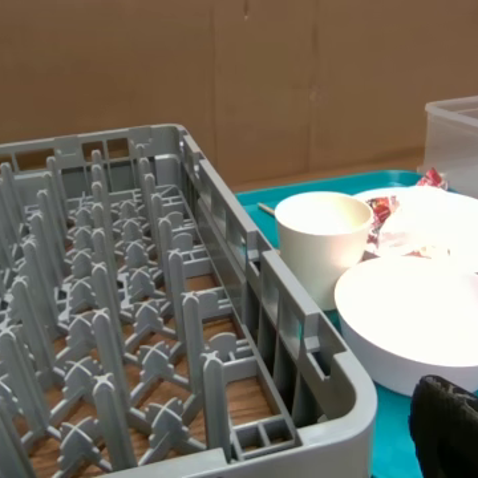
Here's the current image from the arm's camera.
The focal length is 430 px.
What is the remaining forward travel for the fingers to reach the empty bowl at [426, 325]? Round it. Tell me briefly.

Estimated 20 cm.

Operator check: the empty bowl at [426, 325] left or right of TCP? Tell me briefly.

Right, I think.

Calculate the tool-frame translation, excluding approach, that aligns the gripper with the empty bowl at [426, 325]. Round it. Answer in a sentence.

Go 17 cm right and 13 cm down.

